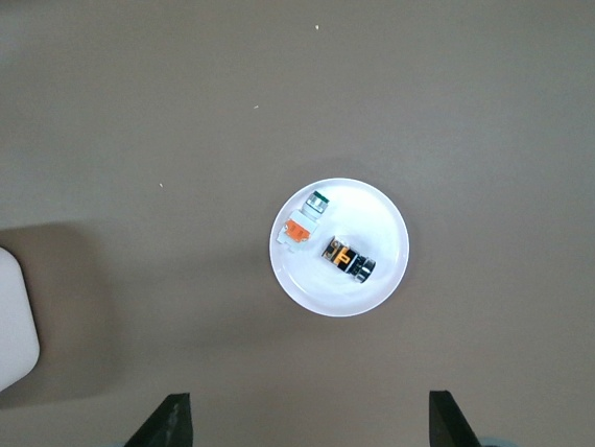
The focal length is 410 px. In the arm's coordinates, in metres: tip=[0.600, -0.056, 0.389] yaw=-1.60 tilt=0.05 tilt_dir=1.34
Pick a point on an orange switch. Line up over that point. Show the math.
Orange switch: at (348, 259)
Going straight down, the gripper lands at: (339, 269)
Offset right in the image ~ 0.010 m
Offset up in the image ~ 0.012 m
Image right, in the arm's axes = (cos(yaw), sin(yaw)) = (cos(-1.60), sin(-1.60)) = (-0.029, -1.000)
Image up, in the arm's axes = (-sin(yaw), cos(yaw)) = (1.000, -0.029)
Move = offset right * image right + offset up * image up = 0.010 * (-0.029, -1.000) + 0.012 * (1.000, -0.029) = (0.012, -0.010) m
Target = tip + move = (0.600, -0.056) + (0.012, -0.010) = (0.612, -0.066) m
Distance to move = sqrt(0.012**2 + (-0.010)**2) = 0.016 m
Already lined up (within 0.02 m)? 0.016 < 0.02, so yes
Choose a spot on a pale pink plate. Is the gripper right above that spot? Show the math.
Pale pink plate: at (334, 295)
Going straight down, the gripper lands at: (339, 269)
Offset right in the image ~ -0.010 m
Offset up in the image ~ -0.041 m
Image right, in the arm's axes = (cos(yaw), sin(yaw)) = (cos(-1.60), sin(-1.60)) = (-0.029, -1.000)
Image up, in the arm's axes = (-sin(yaw), cos(yaw)) = (1.000, -0.029)
Move = offset right * image right + offset up * image up = -0.010 * (-0.029, -1.000) + (-0.041) * (1.000, -0.029) = (-0.041, 0.011) m
Target = tip + move = (0.600, -0.056) + (-0.041, 0.011) = (0.559, -0.045) m
Distance to move = sqrt((-0.041)**2 + 0.011**2) = 0.042 m
Lined up (within 0.02 m)? 0.042 >= 0.02, so no
